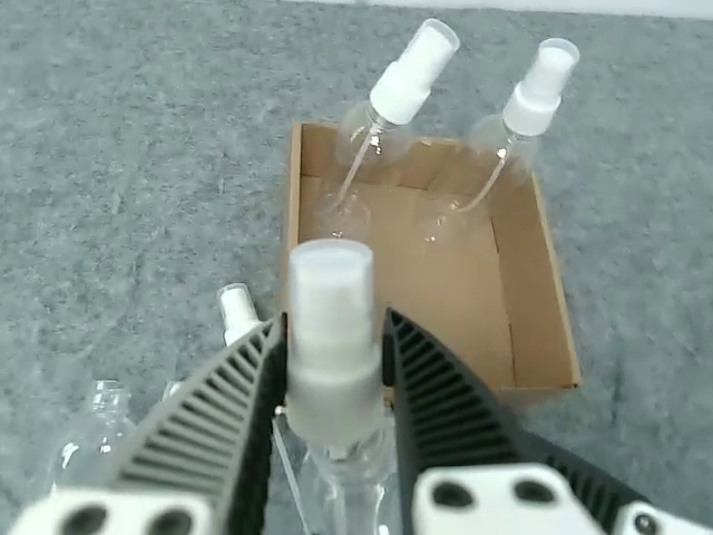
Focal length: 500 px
Query: Identify whichever of point (x=29, y=176) and point (x=461, y=429) lies farther from the camera.
Result: Point (x=29, y=176).
Query: Estimate the camera's range to point (x=143, y=47).
Result: 16.5 inches.
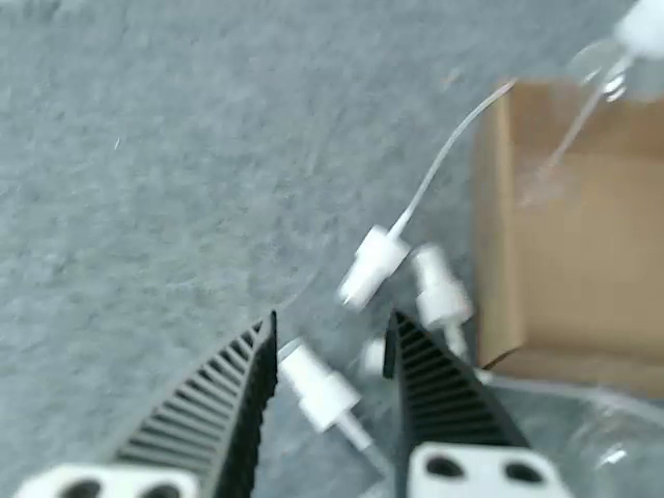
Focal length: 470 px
Query: Identify whichever of point (x=61, y=105) and point (x=112, y=327) lies farther from the camera.
Result: Point (x=61, y=105).
Query: Estimate the camera's range to point (x=349, y=397).
Result: 8.2 inches.
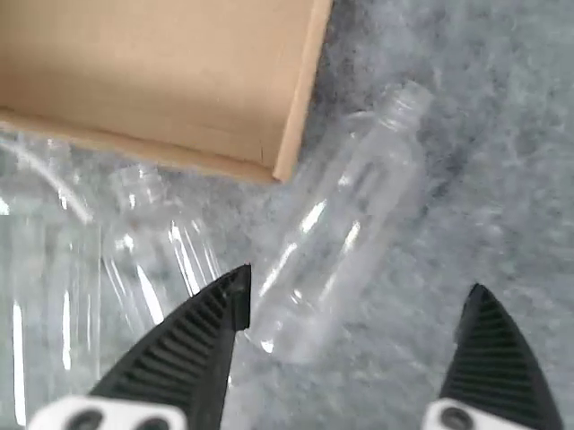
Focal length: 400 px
Query: Identify whichever of point (x=63, y=357) and point (x=416, y=142) lies farther from the camera.
Result: Point (x=63, y=357).
Query: Estimate the camera's range to point (x=375, y=203).
Result: 7.0 inches.
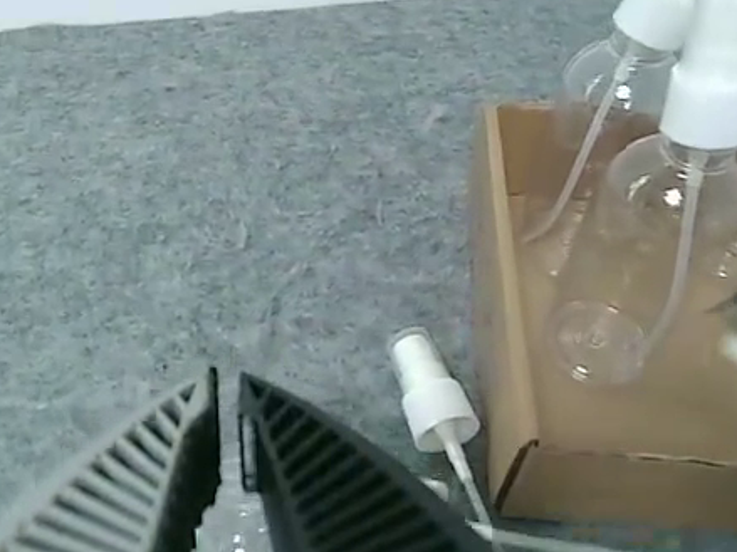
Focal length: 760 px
Query: Identify whichever of point (x=299, y=294) and point (x=234, y=32) lies farther from the camera.
Result: Point (x=234, y=32).
Query: Estimate the camera's range to point (x=623, y=334).
Result: 13.6 inches.
